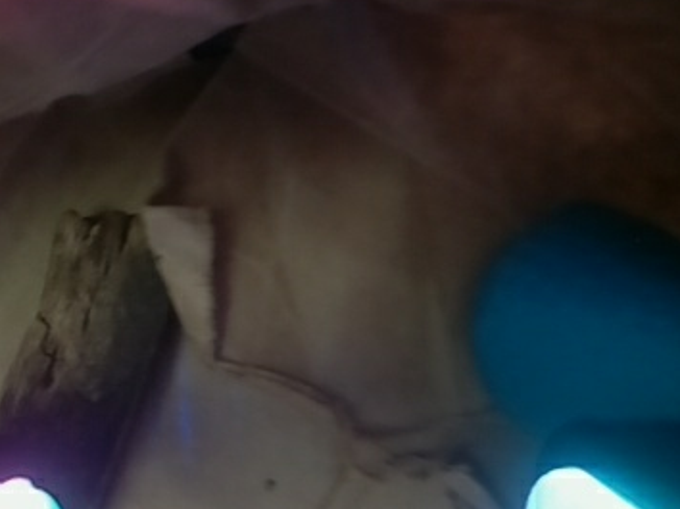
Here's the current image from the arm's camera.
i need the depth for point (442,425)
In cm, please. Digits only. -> 12.0
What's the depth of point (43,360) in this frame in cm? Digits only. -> 10.2
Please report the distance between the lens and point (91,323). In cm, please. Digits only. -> 10.4
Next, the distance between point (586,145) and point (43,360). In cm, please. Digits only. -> 10.3
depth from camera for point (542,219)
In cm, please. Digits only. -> 12.2
